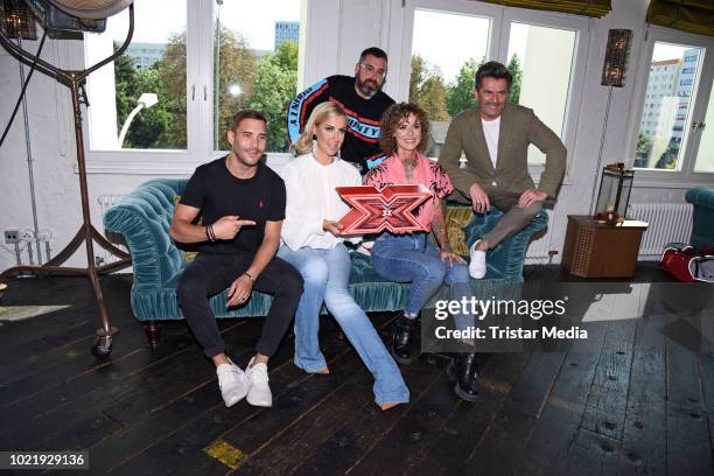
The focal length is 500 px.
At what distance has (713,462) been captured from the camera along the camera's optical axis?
209 cm

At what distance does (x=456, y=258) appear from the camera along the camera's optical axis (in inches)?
108

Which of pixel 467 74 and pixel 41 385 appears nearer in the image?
pixel 41 385

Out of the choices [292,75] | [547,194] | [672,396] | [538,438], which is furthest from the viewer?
[292,75]

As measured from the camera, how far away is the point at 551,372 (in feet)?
8.98

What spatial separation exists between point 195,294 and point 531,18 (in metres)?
3.67

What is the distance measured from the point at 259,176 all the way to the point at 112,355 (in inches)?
48.5

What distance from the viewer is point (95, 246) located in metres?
3.78

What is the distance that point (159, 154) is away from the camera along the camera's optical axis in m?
3.76

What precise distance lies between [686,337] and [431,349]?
1797mm

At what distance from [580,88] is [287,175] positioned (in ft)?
10.6

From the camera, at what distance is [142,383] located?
2391 millimetres

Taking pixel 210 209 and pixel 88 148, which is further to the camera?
pixel 88 148

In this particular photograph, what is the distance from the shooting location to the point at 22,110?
3.40 metres

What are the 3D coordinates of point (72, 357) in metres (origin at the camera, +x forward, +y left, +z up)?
(2.58, 1.46, -0.61)

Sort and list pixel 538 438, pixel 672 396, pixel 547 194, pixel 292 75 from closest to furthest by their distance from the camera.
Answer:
pixel 538 438 → pixel 672 396 → pixel 547 194 → pixel 292 75

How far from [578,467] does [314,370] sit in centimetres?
125

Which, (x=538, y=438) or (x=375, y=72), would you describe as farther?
(x=375, y=72)

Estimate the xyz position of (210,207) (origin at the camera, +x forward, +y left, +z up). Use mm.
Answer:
(2383, 693, 146)

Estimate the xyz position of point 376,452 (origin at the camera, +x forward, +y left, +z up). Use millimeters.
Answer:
(2020, -77, -858)

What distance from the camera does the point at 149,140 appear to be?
12.6ft

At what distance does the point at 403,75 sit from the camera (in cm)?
408

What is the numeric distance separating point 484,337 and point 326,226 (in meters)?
1.33
